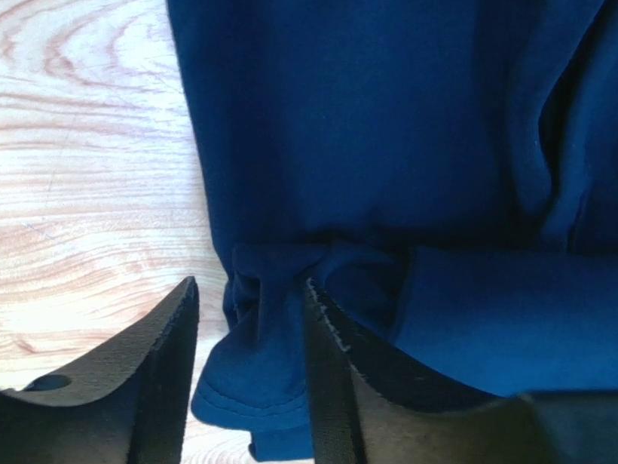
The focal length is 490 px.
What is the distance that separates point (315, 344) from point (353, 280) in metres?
0.043

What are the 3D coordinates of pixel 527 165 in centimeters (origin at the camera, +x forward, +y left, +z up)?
(15.2, -6.4, 2.0)

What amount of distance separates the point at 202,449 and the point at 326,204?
0.156m

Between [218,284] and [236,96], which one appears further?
[218,284]

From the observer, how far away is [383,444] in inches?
2.19

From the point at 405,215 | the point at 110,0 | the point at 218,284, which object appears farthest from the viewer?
the point at 218,284

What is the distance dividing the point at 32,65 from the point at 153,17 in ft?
0.134

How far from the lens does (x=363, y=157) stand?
153 millimetres

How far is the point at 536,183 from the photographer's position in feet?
0.506

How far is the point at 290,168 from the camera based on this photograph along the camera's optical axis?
0.503 ft

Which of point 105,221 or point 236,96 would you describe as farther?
point 105,221

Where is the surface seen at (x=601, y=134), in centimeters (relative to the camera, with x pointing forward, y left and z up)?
(15.6, -8.6, 2.9)

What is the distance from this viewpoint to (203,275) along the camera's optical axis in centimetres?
18.3

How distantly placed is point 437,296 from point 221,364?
0.240ft

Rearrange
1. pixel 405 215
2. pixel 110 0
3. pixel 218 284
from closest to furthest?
pixel 110 0, pixel 405 215, pixel 218 284

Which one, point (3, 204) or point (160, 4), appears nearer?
point (160, 4)

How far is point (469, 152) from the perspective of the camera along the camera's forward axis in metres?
0.155

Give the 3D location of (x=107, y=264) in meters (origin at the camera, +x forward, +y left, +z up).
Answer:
(0.178, 0.077, -0.012)

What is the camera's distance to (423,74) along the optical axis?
144 mm

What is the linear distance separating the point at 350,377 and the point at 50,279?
14.8 centimetres

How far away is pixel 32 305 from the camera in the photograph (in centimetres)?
18.8

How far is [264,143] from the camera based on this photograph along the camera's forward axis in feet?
0.497
